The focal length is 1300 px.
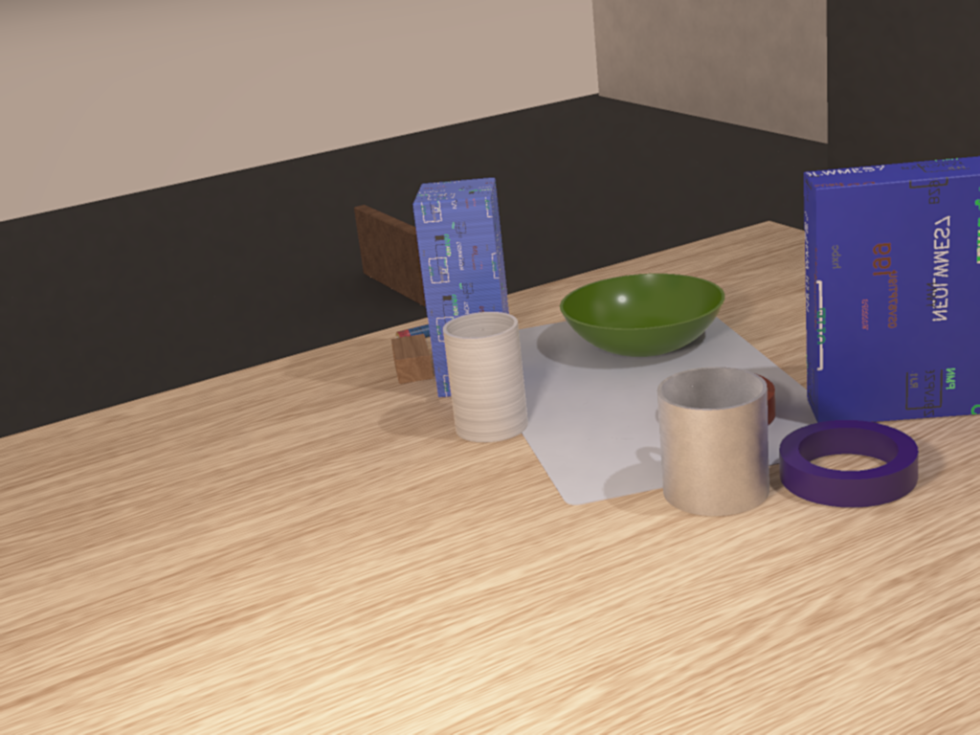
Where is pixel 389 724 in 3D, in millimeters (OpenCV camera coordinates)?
(-61, 220, 800)

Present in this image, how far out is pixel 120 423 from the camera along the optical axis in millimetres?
1290

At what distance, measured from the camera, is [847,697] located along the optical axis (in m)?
0.779

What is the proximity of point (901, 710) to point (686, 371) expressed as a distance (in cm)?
34.5

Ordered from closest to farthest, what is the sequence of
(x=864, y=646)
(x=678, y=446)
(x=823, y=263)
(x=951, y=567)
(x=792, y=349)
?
(x=864, y=646)
(x=951, y=567)
(x=678, y=446)
(x=823, y=263)
(x=792, y=349)

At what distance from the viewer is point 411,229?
369.8 cm

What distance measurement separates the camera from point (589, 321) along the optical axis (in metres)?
1.364

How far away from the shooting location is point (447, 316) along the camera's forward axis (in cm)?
123.0

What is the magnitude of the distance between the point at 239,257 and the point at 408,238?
93.4 cm

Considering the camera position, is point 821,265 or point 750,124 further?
point 750,124

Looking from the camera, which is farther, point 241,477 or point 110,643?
point 241,477

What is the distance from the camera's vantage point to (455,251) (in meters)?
1.205

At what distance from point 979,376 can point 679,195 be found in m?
3.515

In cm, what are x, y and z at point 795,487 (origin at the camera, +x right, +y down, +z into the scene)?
(23.7, 9.3, 100.8)

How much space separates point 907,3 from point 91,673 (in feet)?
3.901

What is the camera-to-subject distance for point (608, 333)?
1261 millimetres

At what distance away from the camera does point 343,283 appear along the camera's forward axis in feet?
13.173
